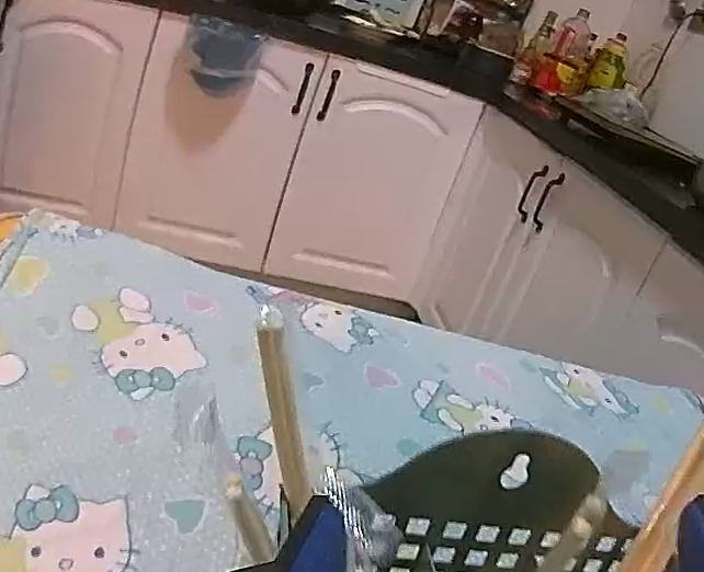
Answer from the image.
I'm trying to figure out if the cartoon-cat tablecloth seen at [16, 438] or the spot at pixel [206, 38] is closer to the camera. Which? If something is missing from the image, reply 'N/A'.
the cartoon-cat tablecloth seen at [16, 438]
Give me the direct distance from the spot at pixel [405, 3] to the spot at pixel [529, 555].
6.5 feet
